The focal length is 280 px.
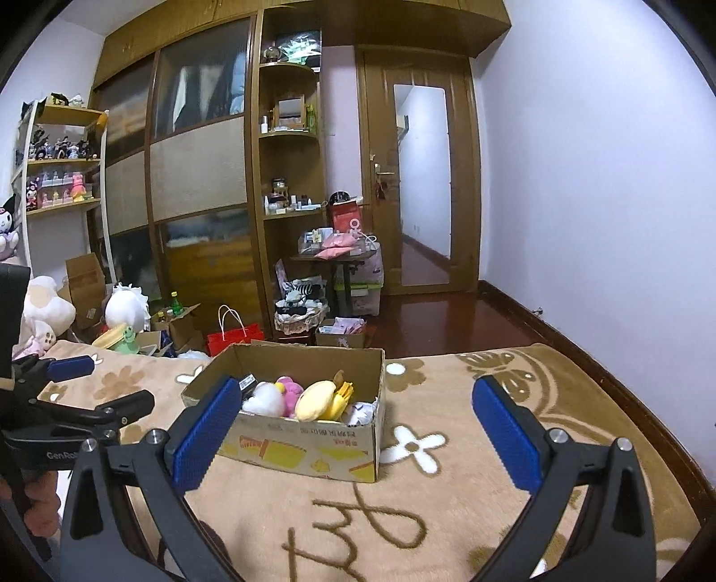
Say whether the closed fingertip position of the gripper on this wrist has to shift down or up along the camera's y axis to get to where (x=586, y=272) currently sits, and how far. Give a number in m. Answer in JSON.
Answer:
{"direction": "up", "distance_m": 0.153}

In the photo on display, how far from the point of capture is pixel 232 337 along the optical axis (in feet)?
3.238

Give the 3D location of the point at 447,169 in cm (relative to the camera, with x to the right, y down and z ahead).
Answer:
(67.3, -95.4, 182.7)

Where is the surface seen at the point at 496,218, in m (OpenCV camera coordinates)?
(1.033, -0.586, 1.798)

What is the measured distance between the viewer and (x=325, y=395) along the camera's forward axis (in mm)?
260

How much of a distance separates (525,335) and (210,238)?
195.8 centimetres

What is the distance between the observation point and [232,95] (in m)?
1.076

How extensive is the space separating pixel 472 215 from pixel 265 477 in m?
2.103

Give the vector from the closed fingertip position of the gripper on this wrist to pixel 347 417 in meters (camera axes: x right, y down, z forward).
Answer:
(-0.011, 0.095, 0.157)

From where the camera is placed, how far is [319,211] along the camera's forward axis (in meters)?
1.450

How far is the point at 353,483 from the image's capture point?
0.278 m

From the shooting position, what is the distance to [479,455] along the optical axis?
0.284 m

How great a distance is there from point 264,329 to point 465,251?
1.561m

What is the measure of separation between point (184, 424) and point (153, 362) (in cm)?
64.5

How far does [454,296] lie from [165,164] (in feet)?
7.292

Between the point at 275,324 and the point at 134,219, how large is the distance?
1.146 meters

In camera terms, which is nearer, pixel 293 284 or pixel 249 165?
pixel 249 165

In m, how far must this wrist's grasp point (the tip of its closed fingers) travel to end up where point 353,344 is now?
1.235

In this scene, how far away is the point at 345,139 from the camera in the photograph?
170.5cm

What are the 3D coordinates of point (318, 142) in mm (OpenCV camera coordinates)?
(-219, -885, 1389)

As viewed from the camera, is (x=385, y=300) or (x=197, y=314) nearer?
(x=197, y=314)

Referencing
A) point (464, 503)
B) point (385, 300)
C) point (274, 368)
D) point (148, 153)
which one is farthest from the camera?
point (385, 300)

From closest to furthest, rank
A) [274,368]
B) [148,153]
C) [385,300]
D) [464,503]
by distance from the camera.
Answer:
[464,503] → [274,368] → [148,153] → [385,300]

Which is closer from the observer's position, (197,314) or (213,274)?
(197,314)

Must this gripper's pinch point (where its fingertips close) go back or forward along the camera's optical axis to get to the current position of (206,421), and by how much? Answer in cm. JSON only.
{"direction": "back", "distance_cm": 5.4}

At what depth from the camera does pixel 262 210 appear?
4.212 feet

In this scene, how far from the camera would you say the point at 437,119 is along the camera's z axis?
1689mm
